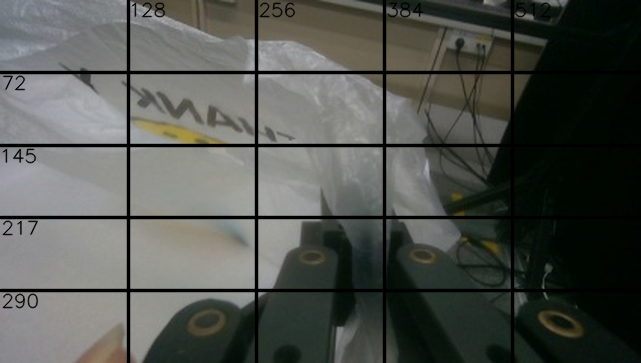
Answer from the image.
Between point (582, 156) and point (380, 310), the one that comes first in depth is point (380, 310).
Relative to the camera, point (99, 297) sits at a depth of 25 centimetres.
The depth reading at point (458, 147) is 187 centimetres.
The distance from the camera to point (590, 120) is 102 centimetres.
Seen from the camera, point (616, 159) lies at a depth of 101 centimetres.
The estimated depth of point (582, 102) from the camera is 103 centimetres.
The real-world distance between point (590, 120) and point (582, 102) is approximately 6 centimetres.
